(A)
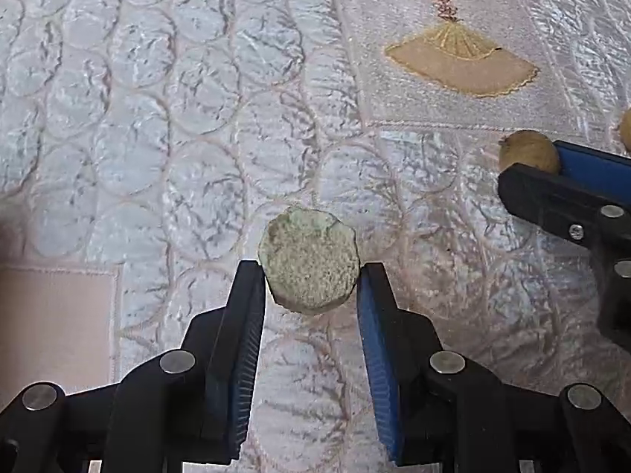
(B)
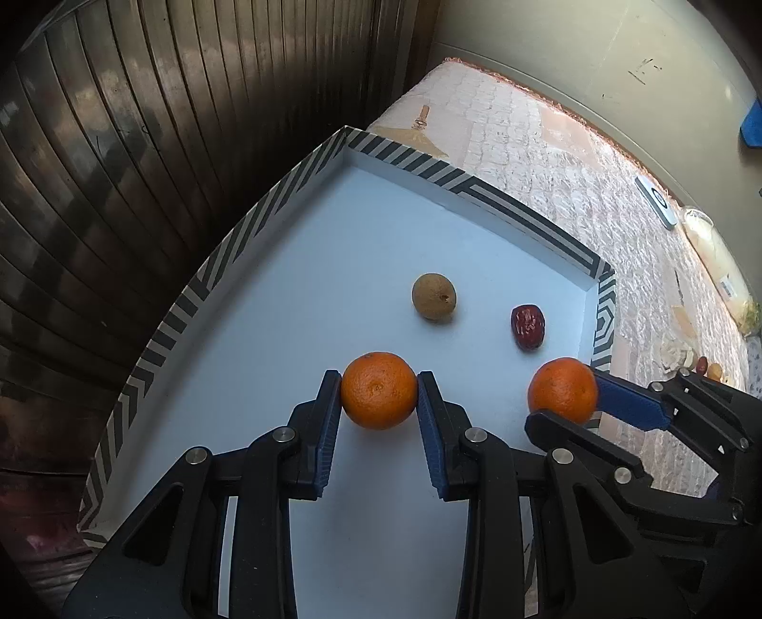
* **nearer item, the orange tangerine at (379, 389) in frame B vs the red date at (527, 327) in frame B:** the orange tangerine
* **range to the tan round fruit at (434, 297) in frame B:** 150 mm
